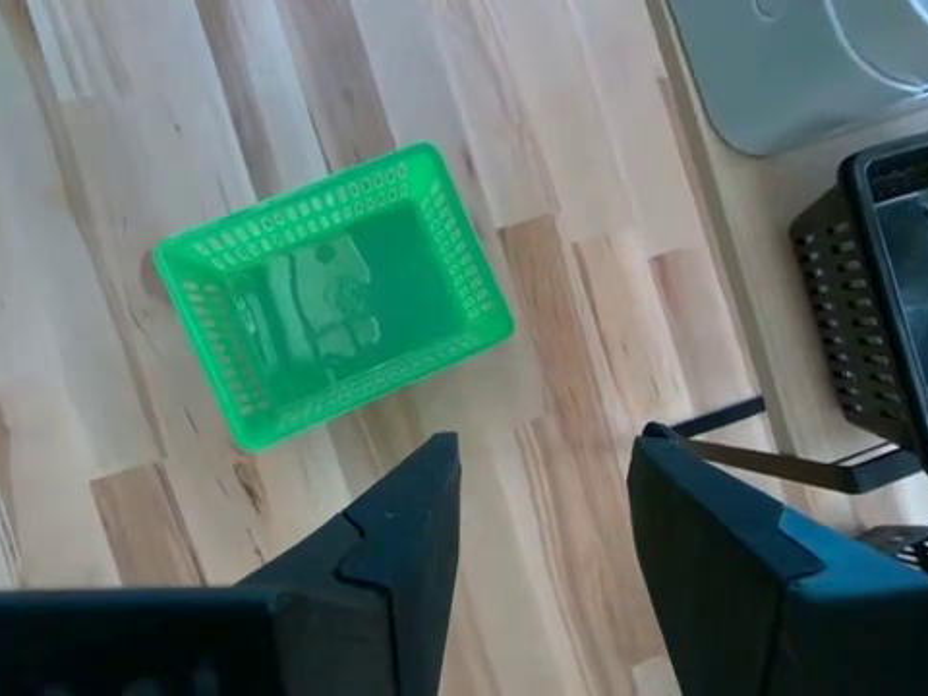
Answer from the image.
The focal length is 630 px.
Q1. how wide the bright green basket seen at (337, 298) is?
A1. 6.0 in

